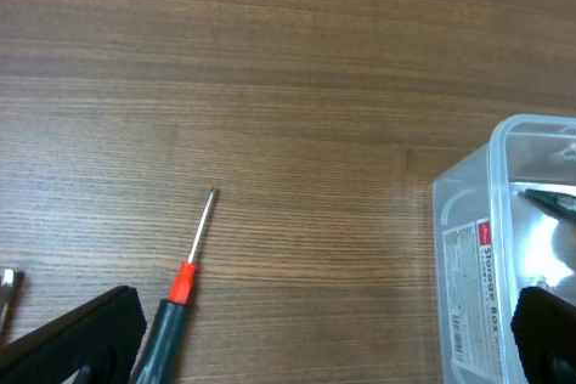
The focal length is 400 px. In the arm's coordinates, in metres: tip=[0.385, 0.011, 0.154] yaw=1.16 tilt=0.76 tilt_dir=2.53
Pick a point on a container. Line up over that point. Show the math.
Container: pixel (507, 249)
Spot straight below the gripper: (280, 289)
Gap right in the image: about 0.101 m
Gap up in the image: about 0.021 m
Image right, in the arm's axes = (cos(yaw), sin(yaw)) = (cos(1.16), sin(1.16)) = (0.399, 0.917)
Image up, in the arm's axes = (-sin(yaw), cos(yaw)) = (-0.917, 0.399)
Move = gap right * image right + gap up * image up = 0.101 * (0.399, 0.917) + 0.021 * (-0.917, 0.399) = (0.021, 0.101) m
New position = tip + move = (0.385, 0.011) + (0.021, 0.101) = (0.406, 0.112) m
Length of the move = sqrt(0.021^2 + 0.101^2) = 0.103 m
Lined up before the move (within 0.02 m)? 0.103 >= 0.02, so no
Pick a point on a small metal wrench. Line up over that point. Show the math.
Small metal wrench: pixel (3, 287)
Spot straight below the gripper: (280, 289)
Gap right in the image: about -0.157 m
Gap up in the image: about -0.001 m
Image right, in the arm's axes = (cos(yaw), sin(yaw)) = (cos(1.16), sin(1.16)) = (0.399, 0.917)
Image up, in the arm's axes = (-sin(yaw), cos(yaw)) = (-0.917, 0.399)
Move = gap right * image right + gap up * image up = -0.157 * (0.399, 0.917) + (-0.001) * (-0.917, 0.399) = (-0.062, -0.144) m
New position = tip + move = (0.385, 0.011) + (-0.062, -0.144) = (0.323, -0.133) m
Length of the move = sqrt((-0.062)^2 + (-0.144)^2) = 0.157 m
Lined up before the move (within 0.02 m)? 0.157 >= 0.02, so no
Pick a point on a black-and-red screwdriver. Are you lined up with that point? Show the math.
Black-and-red screwdriver: pixel (156, 366)
Spot straight below the gripper: (280, 289)
Gap right in the image: about -0.068 m
Gap up in the image: about -0.042 m
Image right, in the arm's axes = (cos(yaw), sin(yaw)) = (cos(1.16), sin(1.16)) = (0.399, 0.917)
Image up, in the arm's axes = (-sin(yaw), cos(yaw)) = (-0.917, 0.399)
Move = gap right * image right + gap up * image up = -0.068 * (0.399, 0.917) + (-0.042) * (-0.917, 0.399) = (0.011, -0.079) m
New position = tip + move = (0.385, 0.011) + (0.011, -0.079) = (0.396, -0.068) m
Length of the move = sqrt(0.011^2 + (-0.079)^2) = 0.080 m
Lined up (within 0.02 m)? 0.080 >= 0.02, so no
